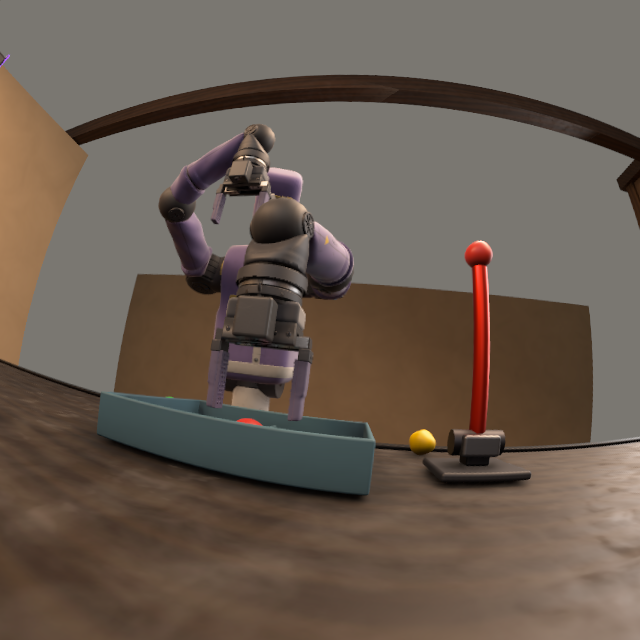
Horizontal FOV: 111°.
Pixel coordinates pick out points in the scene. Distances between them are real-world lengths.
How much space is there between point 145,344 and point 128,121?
292.1 cm

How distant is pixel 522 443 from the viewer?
314.5 centimetres

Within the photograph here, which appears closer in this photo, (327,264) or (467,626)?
(467,626)

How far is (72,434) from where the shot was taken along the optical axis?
0.245 m

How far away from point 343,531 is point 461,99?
2252mm

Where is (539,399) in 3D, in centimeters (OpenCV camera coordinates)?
(261.2, 94.6, 324.0)

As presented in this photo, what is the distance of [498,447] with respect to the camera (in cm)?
29.3

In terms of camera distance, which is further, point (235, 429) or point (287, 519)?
point (235, 429)

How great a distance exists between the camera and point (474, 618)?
71 millimetres

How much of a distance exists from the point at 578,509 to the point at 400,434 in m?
3.468

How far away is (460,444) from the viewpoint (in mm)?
306

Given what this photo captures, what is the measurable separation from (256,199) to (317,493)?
0.701 meters

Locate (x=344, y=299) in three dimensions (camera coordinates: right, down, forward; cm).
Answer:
(28.6, -23.9, 383.3)

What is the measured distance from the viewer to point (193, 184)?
22.68 inches

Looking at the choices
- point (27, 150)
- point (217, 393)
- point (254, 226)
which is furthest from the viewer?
point (27, 150)

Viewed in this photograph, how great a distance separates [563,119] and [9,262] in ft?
13.302

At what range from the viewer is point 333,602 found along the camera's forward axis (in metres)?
0.088

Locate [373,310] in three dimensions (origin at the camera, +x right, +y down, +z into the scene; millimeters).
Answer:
(616, -109, 3759)

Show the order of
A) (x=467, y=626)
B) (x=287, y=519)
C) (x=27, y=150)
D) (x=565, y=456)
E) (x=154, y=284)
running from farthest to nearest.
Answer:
1. (x=154, y=284)
2. (x=27, y=150)
3. (x=565, y=456)
4. (x=287, y=519)
5. (x=467, y=626)

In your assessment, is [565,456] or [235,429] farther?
[565,456]

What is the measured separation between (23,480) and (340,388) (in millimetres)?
3554

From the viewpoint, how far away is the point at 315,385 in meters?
3.624

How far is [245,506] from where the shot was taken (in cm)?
18.3
